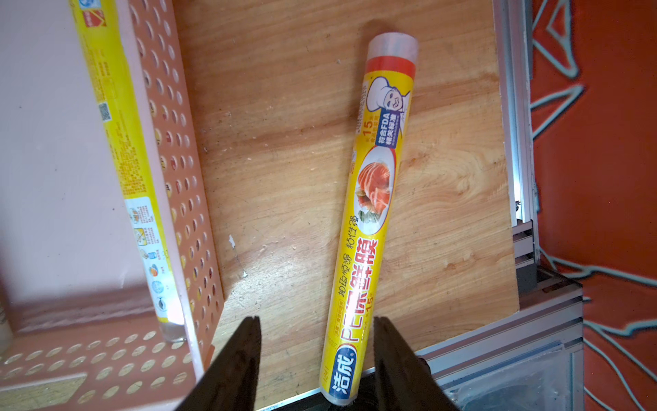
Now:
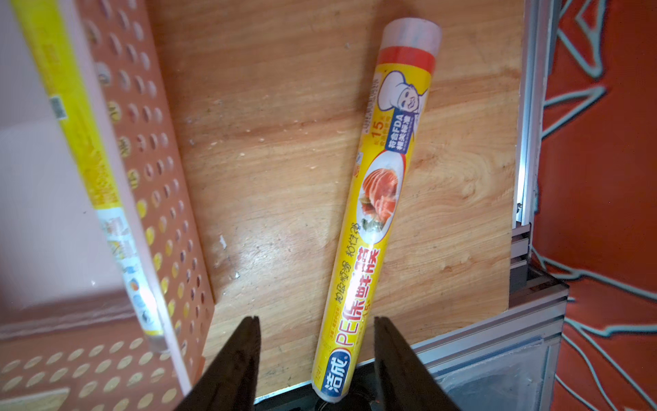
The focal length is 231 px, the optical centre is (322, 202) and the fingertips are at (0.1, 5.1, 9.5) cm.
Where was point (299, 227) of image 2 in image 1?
[302, 226]
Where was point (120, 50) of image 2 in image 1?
[158, 64]
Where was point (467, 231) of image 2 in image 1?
[466, 227]
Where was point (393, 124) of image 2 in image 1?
[381, 122]
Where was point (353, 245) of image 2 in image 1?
[352, 236]
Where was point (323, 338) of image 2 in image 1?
[329, 336]
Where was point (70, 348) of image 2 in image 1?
[89, 340]
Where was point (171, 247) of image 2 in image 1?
[189, 232]
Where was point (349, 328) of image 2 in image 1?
[353, 322]
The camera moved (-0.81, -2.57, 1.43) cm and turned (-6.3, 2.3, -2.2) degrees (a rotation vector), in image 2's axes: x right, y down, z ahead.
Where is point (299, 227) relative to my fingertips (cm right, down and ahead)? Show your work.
In image 1: (302, 226)
Lens distortion: small
Corrected for the turn = (302, 226) rotated by (6.3, -2.3, 2.2) degrees = (292, 200)
Parallax in y = 200 - 227 = -27 px
Pixels from centre = 200 - 202 = -2 px
Depth = (focal length · move down - pixels from centre · move ahead) / parallax = (231 · (-2.57) - (-2) · 1.43) / (-27) = (-593.67 - (-2.86)) / (-27) = -590.81 / (-27) = 21.9 cm
Right of the camera ≈ -2.2 cm
Down from the camera ≈ 2.2 cm
From the fingertips = (right, down, depth) - fingertips = (-2.2, 2.2, 21.9) - (0.1, 5.1, 9.5) = (-2.3, -2.9, 12.4) cm
Between the fingers? no
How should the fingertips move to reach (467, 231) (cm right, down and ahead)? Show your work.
In image 1: (466, 227)
Lens distortion: small
Corrected for the turn = (466, 227) rotated by (6.3, -2.3, 2.2) degrees = (452, 206)
Parallax in y = 206 - 231 = -25 px
Pixels from centre = 206 - 202 = 4 px
Depth = (focal length · move down - pixels from centre · move ahead) / parallax = (231 · (-2.57) - 4 · 1.43) / (-25) = (-593.67 - 5.72) / (-25) = -599.39 / (-25) = 24.0 cm
Right of the camera ≈ 15.1 cm
Down from the camera ≈ 2.8 cm
From the fingertips = (right, down, depth) - fingertips = (15.1, 2.8, 24.0) - (0.1, 5.1, 9.5) = (15.0, -2.3, 14.5) cm
Between the fingers? no
